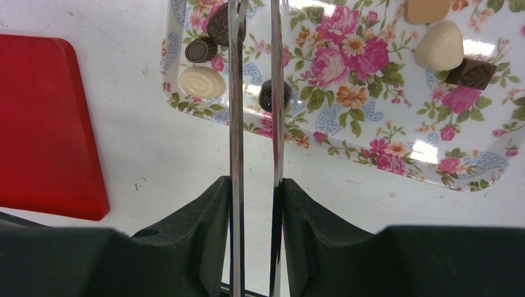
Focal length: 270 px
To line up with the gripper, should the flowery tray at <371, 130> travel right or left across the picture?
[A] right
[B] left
[B]
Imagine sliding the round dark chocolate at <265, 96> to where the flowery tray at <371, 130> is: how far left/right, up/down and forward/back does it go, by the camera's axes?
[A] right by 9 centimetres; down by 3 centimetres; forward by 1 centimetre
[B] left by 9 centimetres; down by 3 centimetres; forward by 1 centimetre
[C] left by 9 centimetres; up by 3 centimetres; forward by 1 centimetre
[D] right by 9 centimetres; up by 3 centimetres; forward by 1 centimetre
[A]
